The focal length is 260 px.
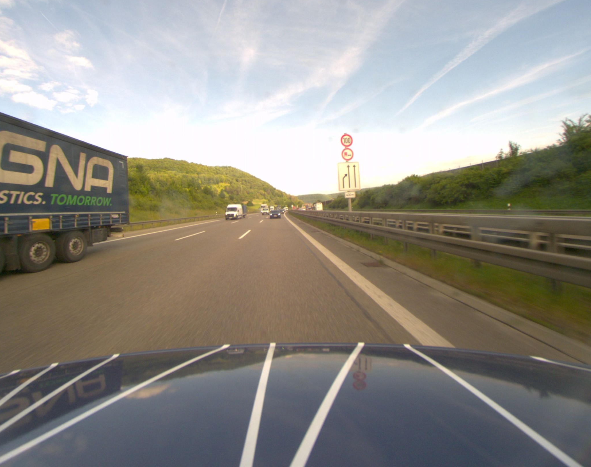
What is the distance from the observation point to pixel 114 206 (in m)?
9.72

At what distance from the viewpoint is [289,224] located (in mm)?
25645

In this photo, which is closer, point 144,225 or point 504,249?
point 504,249

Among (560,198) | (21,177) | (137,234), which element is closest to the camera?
(21,177)

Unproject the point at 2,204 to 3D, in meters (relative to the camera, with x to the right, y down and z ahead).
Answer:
(-6.91, -0.66, 5.52)

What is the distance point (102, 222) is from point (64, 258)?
6.13 ft

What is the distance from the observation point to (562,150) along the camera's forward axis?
28.8 meters

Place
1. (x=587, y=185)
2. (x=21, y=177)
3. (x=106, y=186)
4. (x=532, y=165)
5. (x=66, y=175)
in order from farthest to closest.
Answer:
1. (x=532, y=165)
2. (x=587, y=185)
3. (x=106, y=186)
4. (x=66, y=175)
5. (x=21, y=177)

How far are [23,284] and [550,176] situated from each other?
3856cm

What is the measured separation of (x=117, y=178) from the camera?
992 cm

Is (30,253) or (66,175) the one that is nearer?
(30,253)

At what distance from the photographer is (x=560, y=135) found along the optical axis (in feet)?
99.4

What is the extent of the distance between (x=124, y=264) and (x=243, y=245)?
16.4ft

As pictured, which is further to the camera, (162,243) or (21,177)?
(162,243)

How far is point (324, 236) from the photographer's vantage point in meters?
14.7

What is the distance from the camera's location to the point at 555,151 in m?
29.0

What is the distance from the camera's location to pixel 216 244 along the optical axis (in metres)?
12.5

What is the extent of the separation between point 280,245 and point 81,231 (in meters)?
7.31

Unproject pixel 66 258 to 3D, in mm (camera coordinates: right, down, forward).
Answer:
(-7104, 771, 7570)

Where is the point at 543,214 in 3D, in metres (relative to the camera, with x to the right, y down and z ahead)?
(20.28, -1.64, 23.39)

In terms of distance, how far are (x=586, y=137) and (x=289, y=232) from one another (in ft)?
100

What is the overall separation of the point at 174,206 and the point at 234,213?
1811cm

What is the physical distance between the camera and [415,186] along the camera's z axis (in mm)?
49449
